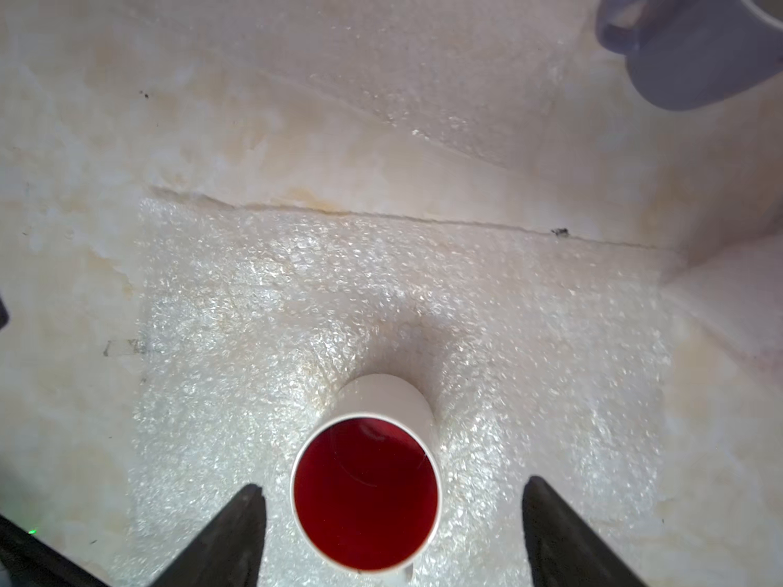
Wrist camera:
what sideways move puts the gripper in line with the bubble wrap sheet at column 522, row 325?
(A) left by 0.091 m
(B) right by 0.091 m
Answer: (B)
Can you tell how far the bubble wrap sheet is from the camera?
(A) 0.121 m
(B) 0.540 m
(C) 1.143 m
(D) 0.255 m
Answer: (D)
